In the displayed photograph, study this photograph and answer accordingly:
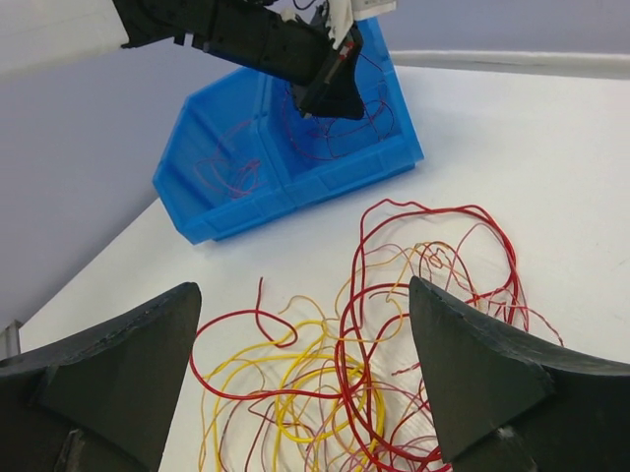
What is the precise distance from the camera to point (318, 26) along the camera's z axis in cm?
38.0

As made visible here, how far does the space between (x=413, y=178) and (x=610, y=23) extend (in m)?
0.252

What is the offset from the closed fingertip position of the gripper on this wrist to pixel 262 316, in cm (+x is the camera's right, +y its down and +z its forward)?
(-5.1, 6.1, 25.4)

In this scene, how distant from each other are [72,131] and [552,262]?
25.87 inches

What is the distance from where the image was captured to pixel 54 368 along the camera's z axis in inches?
2.76

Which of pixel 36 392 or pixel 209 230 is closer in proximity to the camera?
pixel 36 392

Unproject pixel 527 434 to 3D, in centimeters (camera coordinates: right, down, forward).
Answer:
(3.6, 3.4, 6.6)

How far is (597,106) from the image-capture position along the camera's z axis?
376 millimetres

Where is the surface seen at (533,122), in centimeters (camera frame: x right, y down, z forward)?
(22.4, -12.1, 40.0)

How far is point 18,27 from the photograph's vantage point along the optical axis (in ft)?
0.869

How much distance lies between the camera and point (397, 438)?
0.892ft

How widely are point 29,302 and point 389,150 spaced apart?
639 millimetres

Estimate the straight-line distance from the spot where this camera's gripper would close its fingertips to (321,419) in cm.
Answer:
20.1

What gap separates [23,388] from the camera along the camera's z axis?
6.0cm

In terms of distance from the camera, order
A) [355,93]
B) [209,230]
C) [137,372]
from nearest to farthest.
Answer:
[137,372] → [355,93] → [209,230]

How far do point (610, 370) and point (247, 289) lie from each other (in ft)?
1.307

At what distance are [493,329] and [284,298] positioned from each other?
32.3cm

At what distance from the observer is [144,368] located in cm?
10.0

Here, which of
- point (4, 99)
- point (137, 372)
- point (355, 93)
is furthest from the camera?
point (4, 99)

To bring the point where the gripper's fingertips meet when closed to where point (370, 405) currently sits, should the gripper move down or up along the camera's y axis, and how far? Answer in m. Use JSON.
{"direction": "down", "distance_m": 0.101}

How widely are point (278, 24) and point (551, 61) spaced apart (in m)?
0.330

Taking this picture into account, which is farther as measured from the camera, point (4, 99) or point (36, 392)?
point (4, 99)

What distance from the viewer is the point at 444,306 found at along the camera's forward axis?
0.360 feet

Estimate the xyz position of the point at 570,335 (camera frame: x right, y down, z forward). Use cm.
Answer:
(17.4, 6.7, 26.4)

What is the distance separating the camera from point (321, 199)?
1.525 ft

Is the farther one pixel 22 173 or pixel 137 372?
pixel 22 173

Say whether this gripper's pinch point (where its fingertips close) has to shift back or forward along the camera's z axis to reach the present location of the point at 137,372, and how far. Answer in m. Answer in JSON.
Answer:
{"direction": "back", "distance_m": 0.053}
